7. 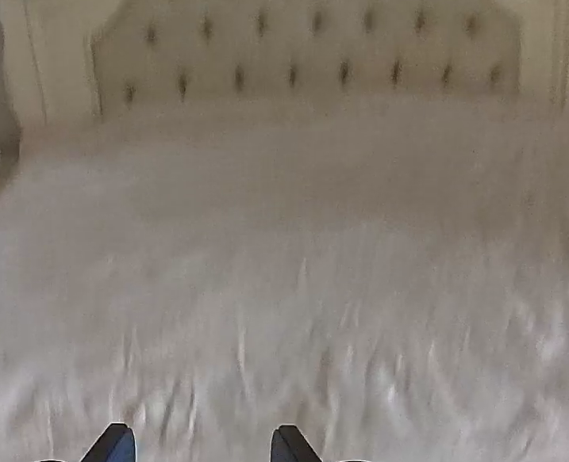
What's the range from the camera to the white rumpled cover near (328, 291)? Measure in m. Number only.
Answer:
0.91
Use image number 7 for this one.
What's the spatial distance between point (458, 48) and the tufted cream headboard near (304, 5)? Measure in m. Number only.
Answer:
0.49
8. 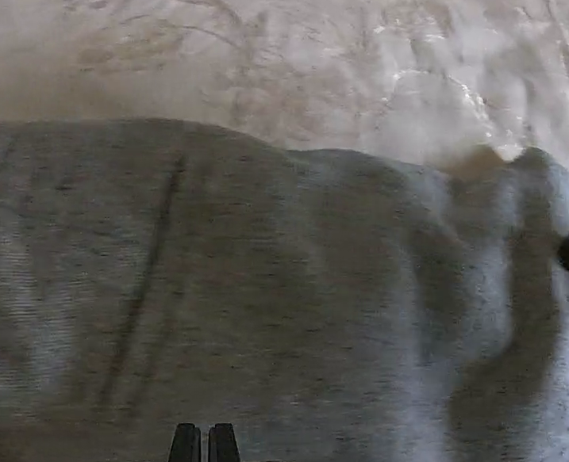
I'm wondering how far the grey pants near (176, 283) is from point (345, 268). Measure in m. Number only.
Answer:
0.06
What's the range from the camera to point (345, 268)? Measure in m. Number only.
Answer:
0.20
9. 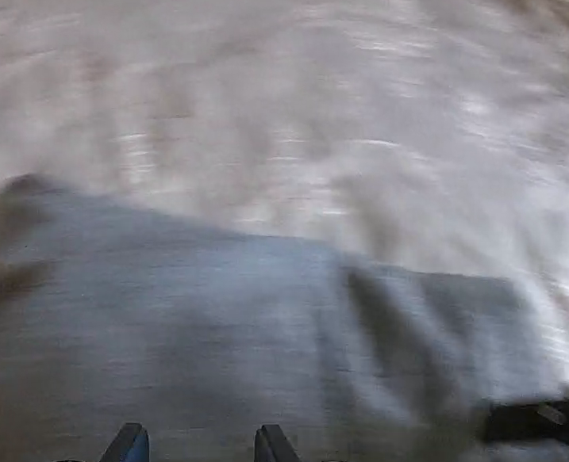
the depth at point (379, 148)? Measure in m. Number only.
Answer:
0.41
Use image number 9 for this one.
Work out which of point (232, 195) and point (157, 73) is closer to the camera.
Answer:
point (232, 195)
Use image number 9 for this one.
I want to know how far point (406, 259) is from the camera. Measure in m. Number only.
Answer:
0.34
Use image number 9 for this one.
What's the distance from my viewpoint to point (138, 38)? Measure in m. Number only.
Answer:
0.42
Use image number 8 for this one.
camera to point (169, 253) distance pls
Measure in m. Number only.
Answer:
0.20
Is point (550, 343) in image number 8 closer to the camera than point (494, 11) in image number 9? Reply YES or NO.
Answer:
YES
